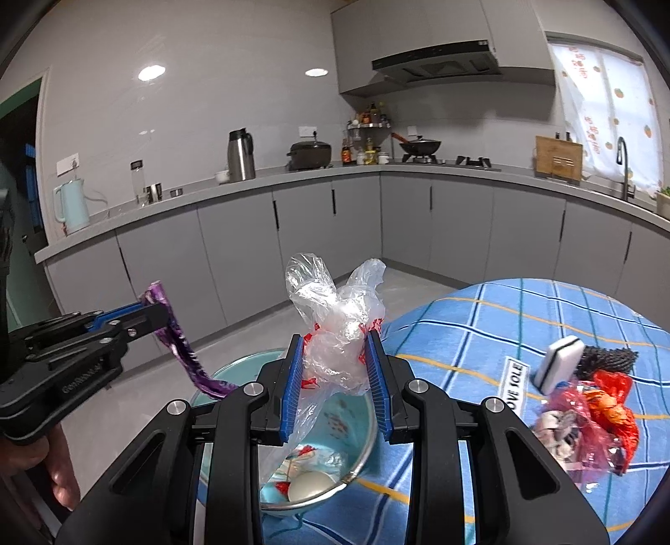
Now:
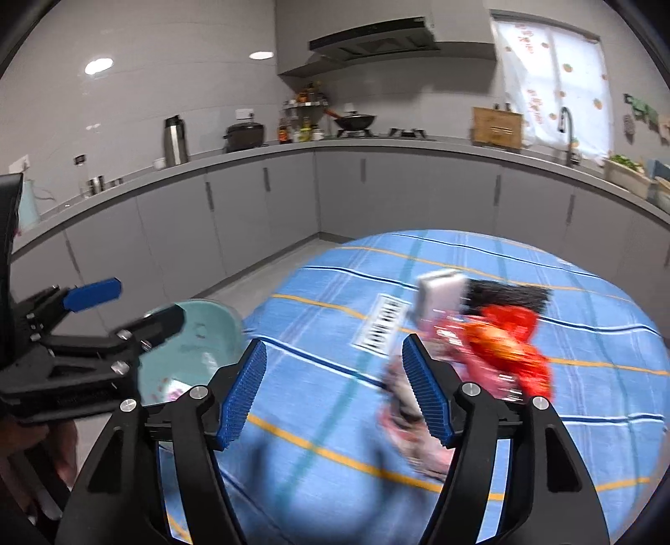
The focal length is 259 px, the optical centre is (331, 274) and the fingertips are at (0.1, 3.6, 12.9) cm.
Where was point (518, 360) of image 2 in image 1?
[622, 424]
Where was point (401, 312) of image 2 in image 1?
[523, 376]
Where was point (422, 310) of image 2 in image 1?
[547, 376]
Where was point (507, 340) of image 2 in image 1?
[617, 406]
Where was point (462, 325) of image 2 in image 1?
[584, 394]
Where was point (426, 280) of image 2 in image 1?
[556, 350]
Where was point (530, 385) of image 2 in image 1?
[627, 443]
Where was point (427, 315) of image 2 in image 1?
[552, 381]
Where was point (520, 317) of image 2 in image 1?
[622, 383]
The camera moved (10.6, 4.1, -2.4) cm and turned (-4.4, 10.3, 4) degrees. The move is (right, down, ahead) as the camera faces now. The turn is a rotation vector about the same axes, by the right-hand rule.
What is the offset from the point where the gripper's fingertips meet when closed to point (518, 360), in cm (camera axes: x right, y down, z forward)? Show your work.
Same point in image 1: (622, 424)
Lens distortion: too large to triangulate
Estimated depth ≈ 15.5 cm
Right of the camera ≈ 14.7 cm
Down from the camera ≈ 6.8 cm
Offset = (right, down, depth) - fingertips = (14.7, 6.8, 15.5) - (0.1, 3.6, 12.9) = (14.6, 3.2, 2.6) cm
Between the fingers? no
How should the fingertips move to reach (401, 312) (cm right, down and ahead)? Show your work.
Same point in image 1: (523, 376)
Lens distortion: too large to triangulate
Estimated depth ≈ 28.7 cm
Right of the camera ≈ 8.1 cm
Down from the camera ≈ 4.4 cm
Offset = (right, down, depth) - fingertips = (8.1, 4.4, 28.7) - (0.1, 3.6, 12.9) = (8.0, 0.8, 15.8) cm
Between the fingers? no
